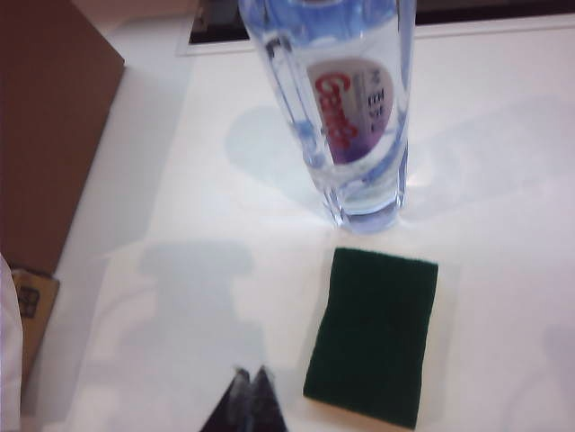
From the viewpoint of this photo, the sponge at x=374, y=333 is 10 inches away.
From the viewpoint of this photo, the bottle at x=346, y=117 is 6 inches away.
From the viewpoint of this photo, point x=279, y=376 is 11 inches away.
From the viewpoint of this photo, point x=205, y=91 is 16 inches away.
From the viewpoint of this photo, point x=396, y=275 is 11 inches away.
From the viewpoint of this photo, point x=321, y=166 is 9 inches away.
